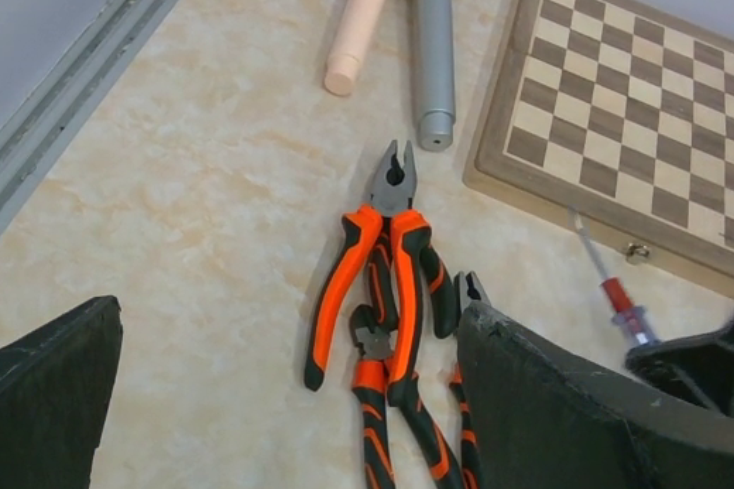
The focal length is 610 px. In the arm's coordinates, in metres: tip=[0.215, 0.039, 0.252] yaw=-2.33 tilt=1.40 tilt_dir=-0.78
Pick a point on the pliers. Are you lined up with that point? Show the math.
Pliers: pixel (384, 219)
Where the gripper would land if it went straight down: (214, 477)
Gap right in the image: about 0.106 m
Gap up in the image: about 0.168 m
Image right, in the arm's axes = (cos(yaw), sin(yaw)) = (cos(-2.33), sin(-2.33)) = (-0.688, -0.725)
Image up, in the arm's axes = (-sin(yaw), cos(yaw)) = (0.725, -0.688)
Move = gap right * image right + gap up * image up = 0.106 * (-0.688, -0.725) + 0.168 * (0.725, -0.688) = (0.049, -0.192) m
Goal = tip + move = (0.215, 0.039) + (0.049, -0.192) = (0.264, -0.153) m
Length of the move = sqrt(0.049^2 + (-0.192)^2) = 0.198 m
Lined up (within 0.02 m)? 0.198 >= 0.02, so no
